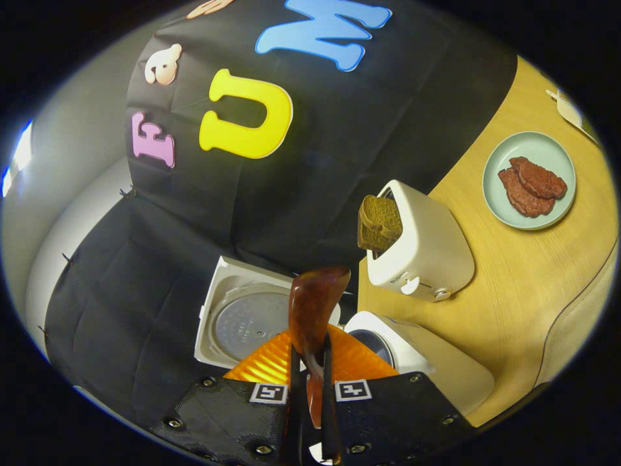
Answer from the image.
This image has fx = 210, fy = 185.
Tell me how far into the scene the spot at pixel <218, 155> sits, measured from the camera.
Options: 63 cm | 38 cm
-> 63 cm
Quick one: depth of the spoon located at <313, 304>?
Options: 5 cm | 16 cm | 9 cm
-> 9 cm
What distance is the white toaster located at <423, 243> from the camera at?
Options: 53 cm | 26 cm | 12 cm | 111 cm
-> 26 cm
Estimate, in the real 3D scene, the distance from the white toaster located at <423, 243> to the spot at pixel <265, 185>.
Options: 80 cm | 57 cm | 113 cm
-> 57 cm
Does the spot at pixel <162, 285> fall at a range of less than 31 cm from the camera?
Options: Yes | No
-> No
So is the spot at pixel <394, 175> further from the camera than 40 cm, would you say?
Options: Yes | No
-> Yes
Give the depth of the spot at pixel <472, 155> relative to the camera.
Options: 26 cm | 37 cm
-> 37 cm
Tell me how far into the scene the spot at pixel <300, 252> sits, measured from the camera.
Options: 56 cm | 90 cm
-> 90 cm
